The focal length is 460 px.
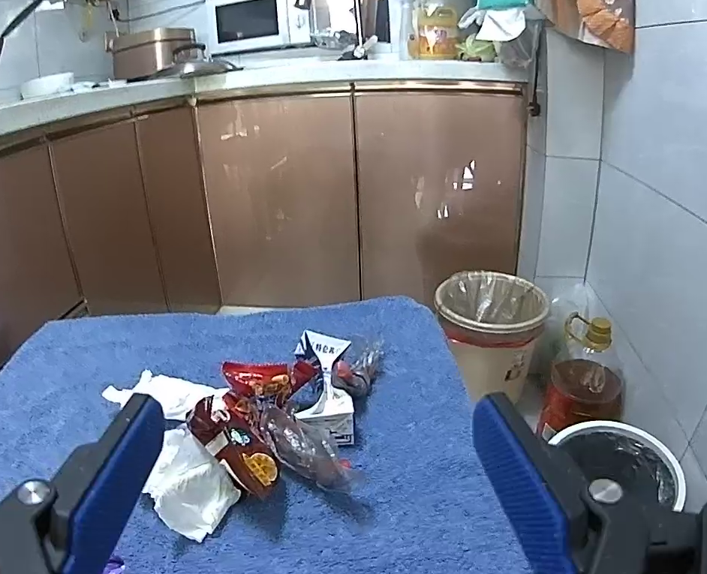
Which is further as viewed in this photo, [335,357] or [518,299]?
[518,299]

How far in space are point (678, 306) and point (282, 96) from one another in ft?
3.440

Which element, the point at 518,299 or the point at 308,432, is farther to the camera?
the point at 518,299

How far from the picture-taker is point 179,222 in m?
1.156

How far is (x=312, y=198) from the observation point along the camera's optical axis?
1.268 meters

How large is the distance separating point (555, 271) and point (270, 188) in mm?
803

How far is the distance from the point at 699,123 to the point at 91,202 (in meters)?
1.082

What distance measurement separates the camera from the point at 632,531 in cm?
6.3

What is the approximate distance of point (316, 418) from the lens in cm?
39.0

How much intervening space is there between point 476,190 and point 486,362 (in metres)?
0.479

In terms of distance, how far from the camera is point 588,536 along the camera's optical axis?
69 millimetres

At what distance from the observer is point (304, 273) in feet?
4.509

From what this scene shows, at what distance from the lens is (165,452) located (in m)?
0.324

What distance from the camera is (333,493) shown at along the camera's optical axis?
1.164ft

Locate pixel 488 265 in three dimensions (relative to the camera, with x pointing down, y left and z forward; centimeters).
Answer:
(-6.1, -39.2, 130.2)

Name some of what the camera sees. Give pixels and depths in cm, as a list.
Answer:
- small carton [326, 412]: 39.4 cm

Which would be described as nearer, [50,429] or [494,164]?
[50,429]

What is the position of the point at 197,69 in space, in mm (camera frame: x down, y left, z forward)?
(-607, 429, 1129)
